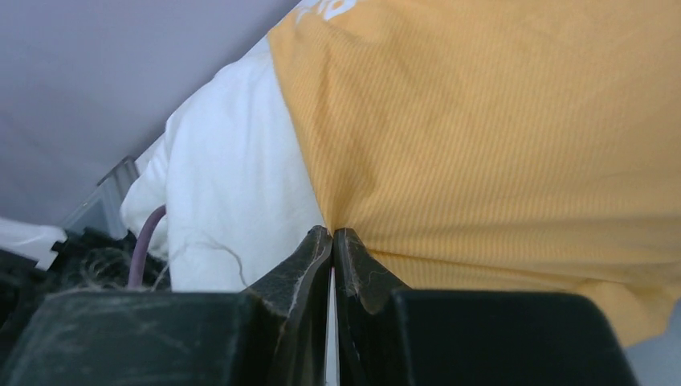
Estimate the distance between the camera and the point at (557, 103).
about 16.0 centimeters
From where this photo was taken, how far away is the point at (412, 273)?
about 15.4 centimeters
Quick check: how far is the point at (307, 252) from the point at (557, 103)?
about 13.6 centimeters
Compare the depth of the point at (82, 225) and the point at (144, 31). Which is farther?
the point at (82, 225)
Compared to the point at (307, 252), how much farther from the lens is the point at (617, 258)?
about 5.1 centimeters
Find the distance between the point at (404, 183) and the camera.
about 15.4 centimeters
